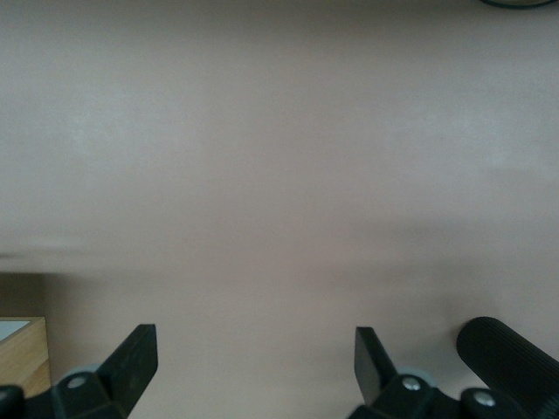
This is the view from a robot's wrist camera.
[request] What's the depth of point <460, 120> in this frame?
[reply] 52.7 centimeters.
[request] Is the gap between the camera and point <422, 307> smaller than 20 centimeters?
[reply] No.
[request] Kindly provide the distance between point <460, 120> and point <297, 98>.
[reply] 25.9 centimeters.
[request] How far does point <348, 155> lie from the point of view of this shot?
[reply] 53.1 centimeters.
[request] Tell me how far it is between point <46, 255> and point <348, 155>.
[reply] 51.1 centimeters.
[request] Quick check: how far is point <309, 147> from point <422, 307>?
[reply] 33.0 centimeters.
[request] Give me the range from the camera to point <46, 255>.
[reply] 54.2 centimeters.
